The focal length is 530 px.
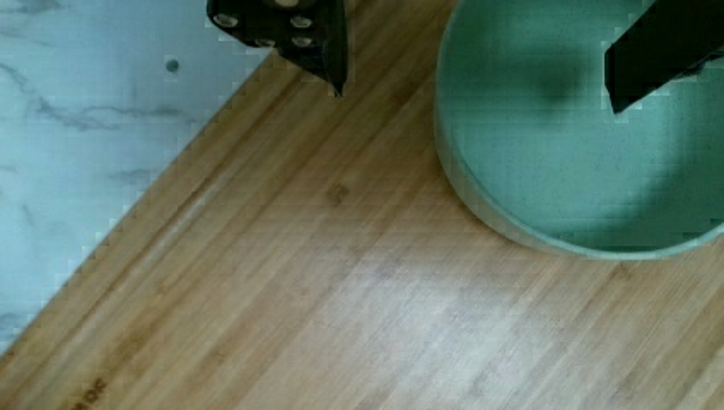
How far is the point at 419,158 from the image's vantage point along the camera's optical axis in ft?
0.738

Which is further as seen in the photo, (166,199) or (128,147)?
(128,147)

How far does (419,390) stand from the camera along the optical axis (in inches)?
8.32

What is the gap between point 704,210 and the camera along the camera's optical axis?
17.8 cm

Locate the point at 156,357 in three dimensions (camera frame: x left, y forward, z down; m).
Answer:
(0.087, 0.215, 0.064)

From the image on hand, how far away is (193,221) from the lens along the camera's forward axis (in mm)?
223

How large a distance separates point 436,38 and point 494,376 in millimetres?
145

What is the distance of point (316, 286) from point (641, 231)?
12.7cm

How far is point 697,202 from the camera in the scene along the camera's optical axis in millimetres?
186

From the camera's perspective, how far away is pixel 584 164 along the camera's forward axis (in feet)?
0.722

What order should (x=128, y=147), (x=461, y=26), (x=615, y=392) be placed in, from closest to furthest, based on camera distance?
(x=461, y=26) < (x=615, y=392) < (x=128, y=147)

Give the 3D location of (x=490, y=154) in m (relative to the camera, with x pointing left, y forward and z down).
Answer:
(-0.051, 0.222, -0.019)

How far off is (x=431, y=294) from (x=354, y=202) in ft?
0.164

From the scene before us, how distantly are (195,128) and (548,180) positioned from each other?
16.0cm

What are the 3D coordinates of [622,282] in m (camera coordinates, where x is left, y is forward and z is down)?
(-0.103, 0.215, 0.034)

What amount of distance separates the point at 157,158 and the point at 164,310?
0.071 metres

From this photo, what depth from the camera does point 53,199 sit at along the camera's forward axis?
0.243 m

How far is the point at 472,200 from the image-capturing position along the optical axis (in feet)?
0.611

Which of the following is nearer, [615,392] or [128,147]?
[615,392]

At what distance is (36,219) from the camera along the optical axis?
24.2 cm

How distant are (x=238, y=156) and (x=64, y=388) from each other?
11.8cm

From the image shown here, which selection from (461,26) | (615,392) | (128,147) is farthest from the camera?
(128,147)

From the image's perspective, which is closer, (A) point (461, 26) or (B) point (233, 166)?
(A) point (461, 26)
